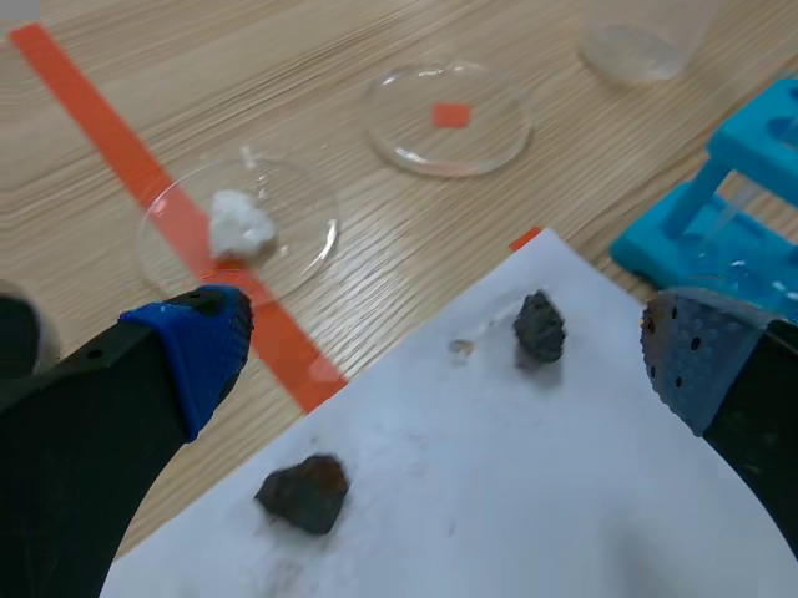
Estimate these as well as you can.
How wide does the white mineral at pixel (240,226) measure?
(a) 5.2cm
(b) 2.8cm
(b)

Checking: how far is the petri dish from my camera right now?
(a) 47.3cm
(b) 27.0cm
(b)

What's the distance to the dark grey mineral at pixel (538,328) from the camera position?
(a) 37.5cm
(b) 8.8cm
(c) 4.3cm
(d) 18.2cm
(d)

